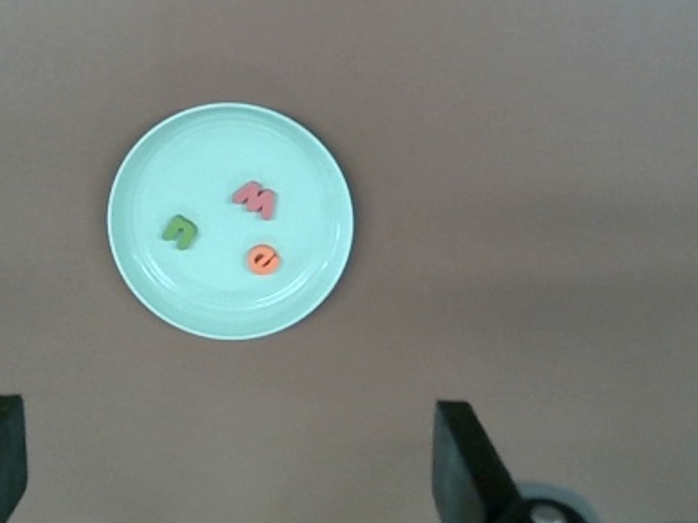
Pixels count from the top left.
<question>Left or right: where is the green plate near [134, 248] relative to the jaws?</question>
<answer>Left</answer>
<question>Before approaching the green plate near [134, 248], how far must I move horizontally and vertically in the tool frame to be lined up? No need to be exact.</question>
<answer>Left by 108 mm, down by 60 mm</answer>
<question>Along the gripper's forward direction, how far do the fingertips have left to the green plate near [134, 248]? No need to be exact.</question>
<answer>About 413 mm</answer>
